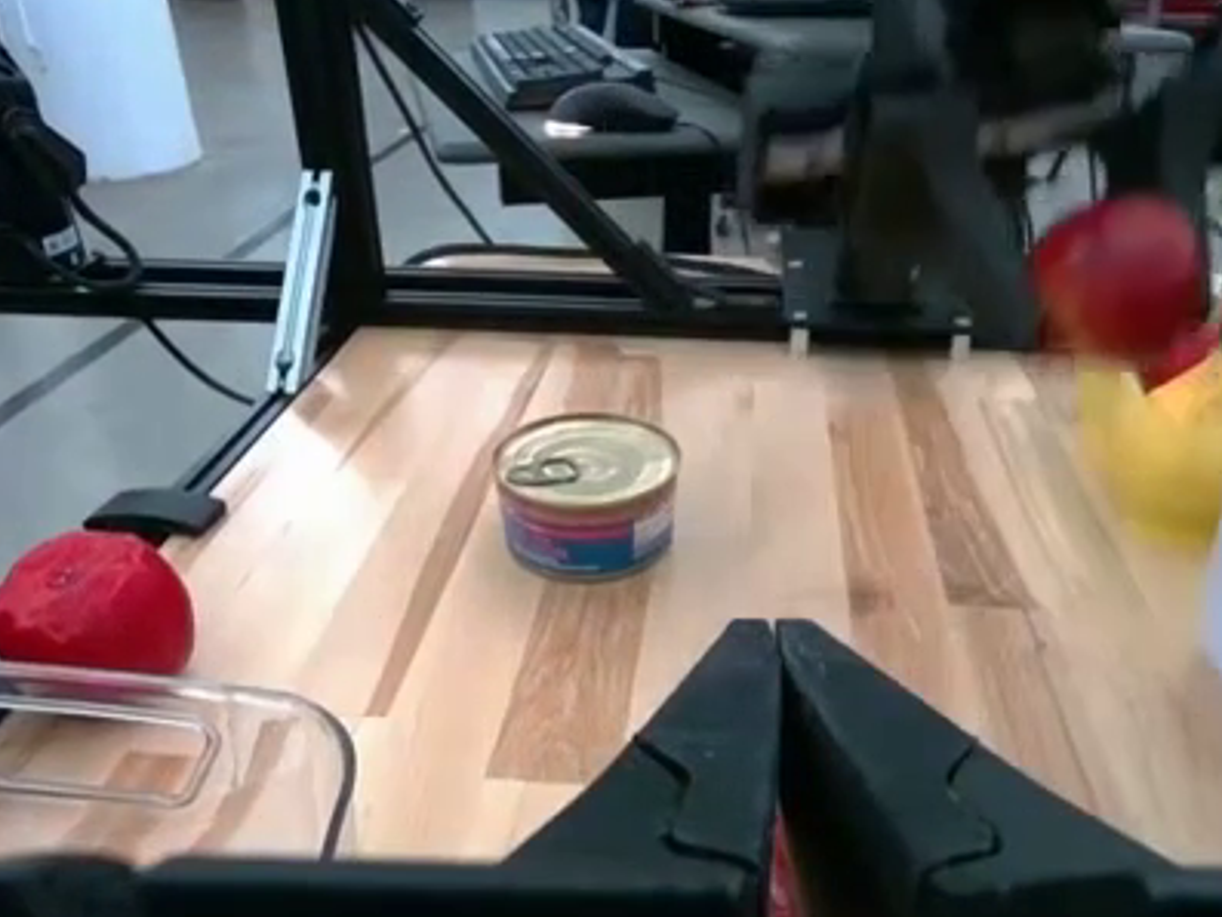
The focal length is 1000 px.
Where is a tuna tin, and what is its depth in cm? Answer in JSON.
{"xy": [586, 466], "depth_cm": 45.7}
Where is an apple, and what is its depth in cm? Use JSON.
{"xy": [1118, 256], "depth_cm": 27.1}
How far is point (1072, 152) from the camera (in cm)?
34.1
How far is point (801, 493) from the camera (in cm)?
51.6
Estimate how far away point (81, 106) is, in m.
3.63
